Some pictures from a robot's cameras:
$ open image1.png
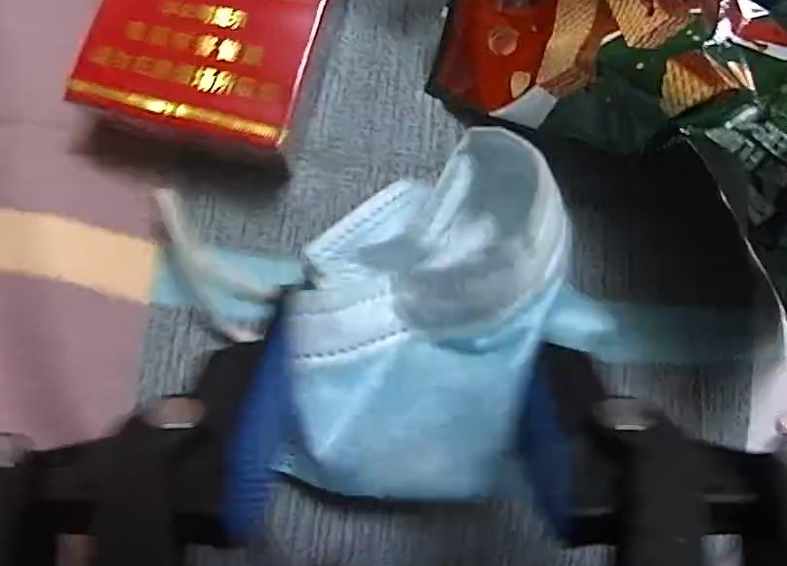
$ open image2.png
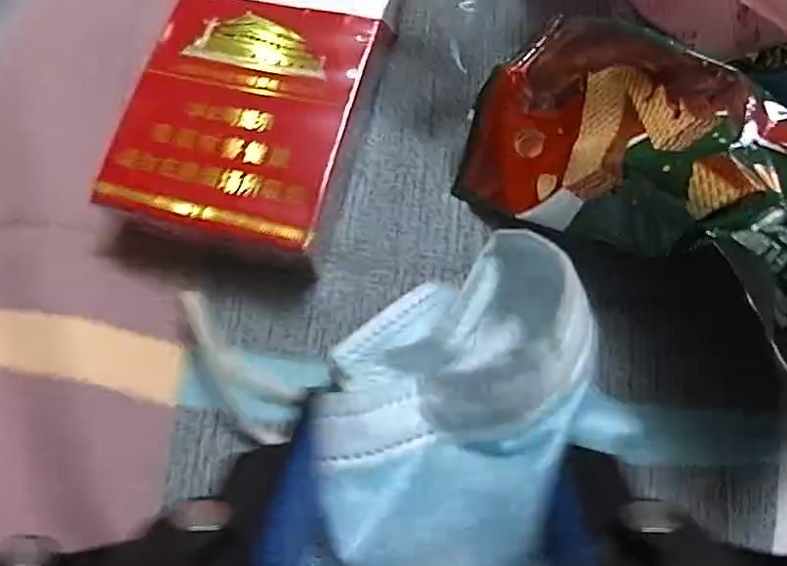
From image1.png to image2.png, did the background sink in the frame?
Yes
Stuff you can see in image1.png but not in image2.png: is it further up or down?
Down
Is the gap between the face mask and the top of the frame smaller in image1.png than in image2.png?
Yes
